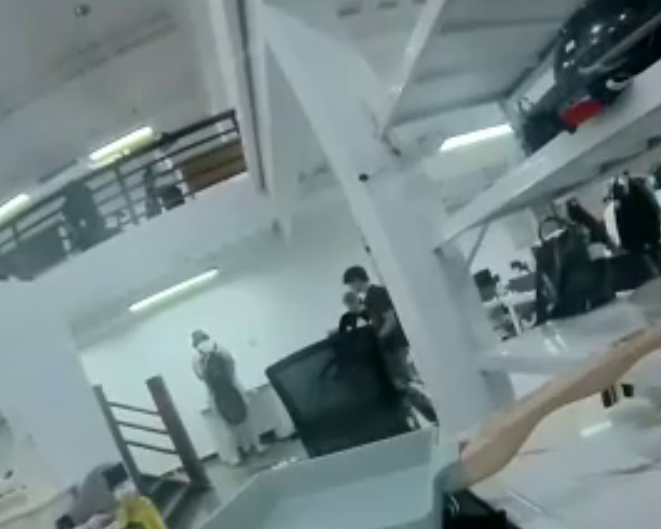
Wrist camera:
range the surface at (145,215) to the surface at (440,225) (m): 3.64
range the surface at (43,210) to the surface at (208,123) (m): 2.16
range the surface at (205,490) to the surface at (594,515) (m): 3.83
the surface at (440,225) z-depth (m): 1.32
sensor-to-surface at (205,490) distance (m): 3.17
